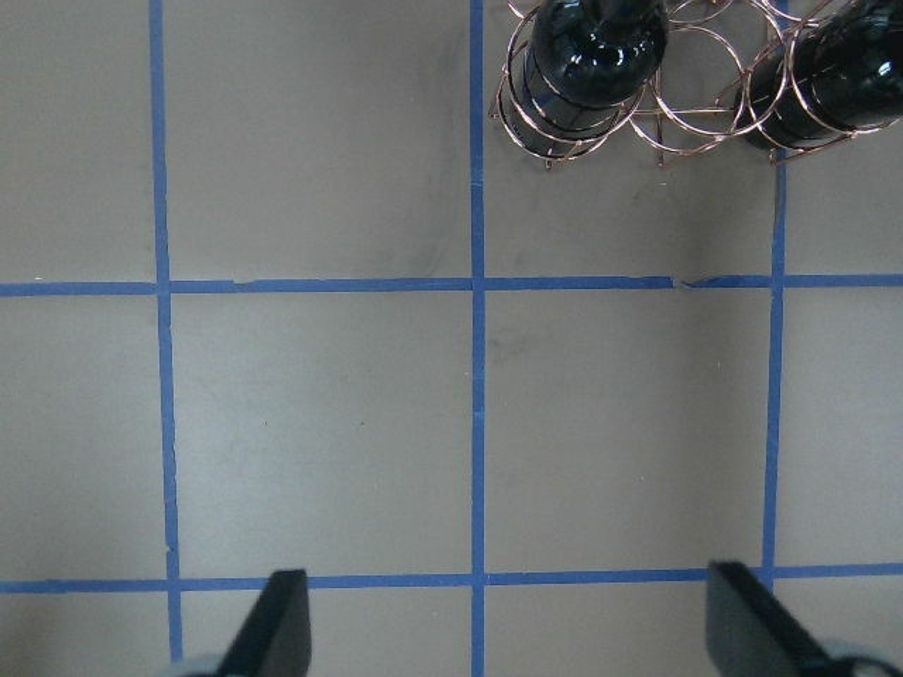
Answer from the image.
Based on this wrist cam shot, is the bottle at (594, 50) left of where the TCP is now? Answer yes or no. no
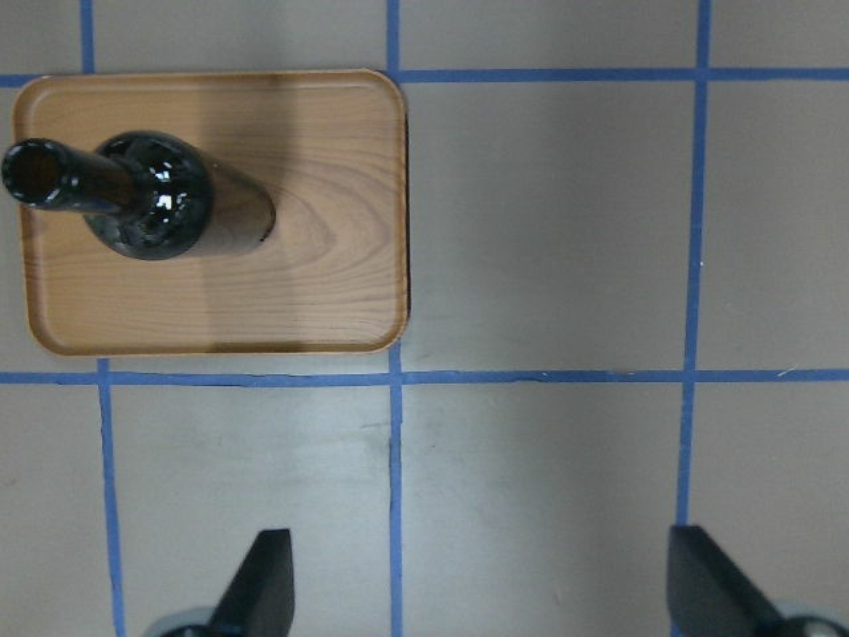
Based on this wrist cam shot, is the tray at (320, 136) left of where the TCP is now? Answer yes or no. yes
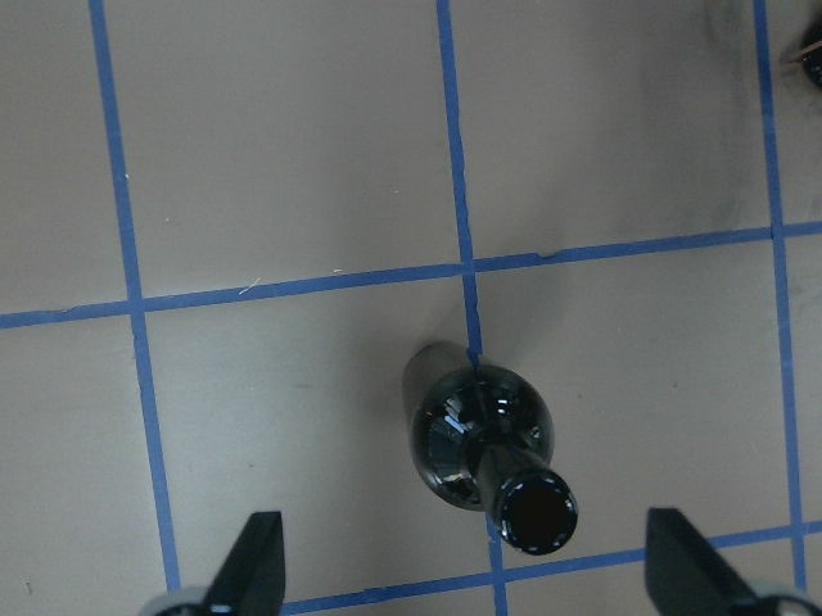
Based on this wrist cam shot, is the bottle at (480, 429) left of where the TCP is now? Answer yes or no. no
